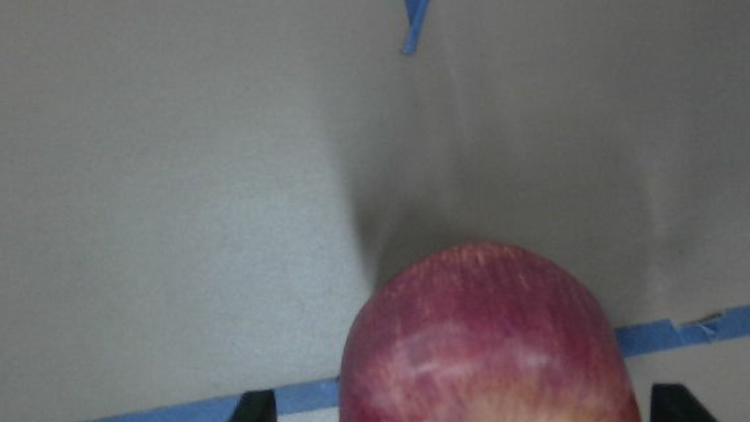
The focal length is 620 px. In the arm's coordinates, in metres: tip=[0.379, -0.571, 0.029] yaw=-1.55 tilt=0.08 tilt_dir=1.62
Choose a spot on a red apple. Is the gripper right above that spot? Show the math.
Red apple: at (486, 388)
Where the gripper would land: (459, 401)
Gap right in the picture ≈ 0.006 m
Gap up in the picture ≈ 0.018 m
Picture right, in the arm's axes = (cos(yaw), sin(yaw)) = (cos(-1.55), sin(-1.55)) = (0.021, -1.000)
Picture up, in the arm's axes = (-sin(yaw), cos(yaw)) = (1.000, 0.021)
Move = gap right × picture right + gap up × picture up = 0.006 × (0.021, -1.000) + 0.018 × (1.000, 0.021) = (0.018, -0.006) m
Target = tip + move = (0.379, -0.571) + (0.018, -0.006) = (0.397, -0.577) m
Length of the move = √(0.018² + (-0.006)²) = 0.019 m
Lined up (within 0.02 m)? 0.019 < 0.02, so yes
